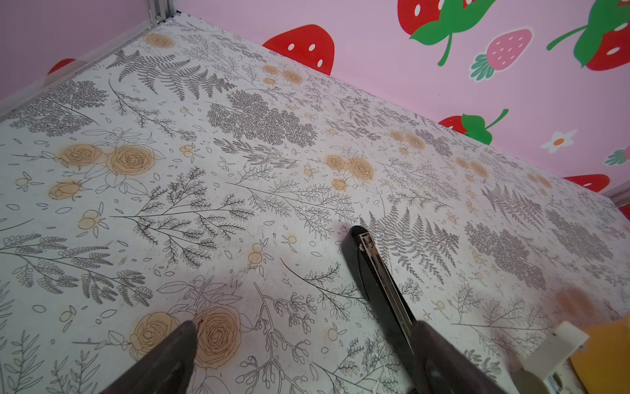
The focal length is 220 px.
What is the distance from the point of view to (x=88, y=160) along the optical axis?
0.21 m

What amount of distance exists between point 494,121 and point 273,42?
539mm

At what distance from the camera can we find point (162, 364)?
0.234 ft

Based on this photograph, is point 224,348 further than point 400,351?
No

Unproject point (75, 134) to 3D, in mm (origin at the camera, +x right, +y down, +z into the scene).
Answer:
(-232, -69, 222)

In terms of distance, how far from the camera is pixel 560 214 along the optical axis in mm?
449

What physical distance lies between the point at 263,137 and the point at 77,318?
242 millimetres

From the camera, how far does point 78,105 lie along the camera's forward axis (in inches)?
9.51

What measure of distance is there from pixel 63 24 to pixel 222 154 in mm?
284

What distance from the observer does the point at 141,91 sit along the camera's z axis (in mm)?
280

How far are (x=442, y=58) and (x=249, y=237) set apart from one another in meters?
0.51

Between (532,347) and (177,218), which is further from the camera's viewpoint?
(532,347)

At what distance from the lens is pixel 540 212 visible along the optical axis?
1.398ft

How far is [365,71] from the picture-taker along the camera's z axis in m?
0.48

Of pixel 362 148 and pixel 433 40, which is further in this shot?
pixel 433 40

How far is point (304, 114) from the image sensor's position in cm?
36.1

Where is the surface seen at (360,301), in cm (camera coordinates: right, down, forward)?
(5.4, 8.8, 21.9)

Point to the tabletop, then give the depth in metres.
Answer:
[238,171], 0.259 metres
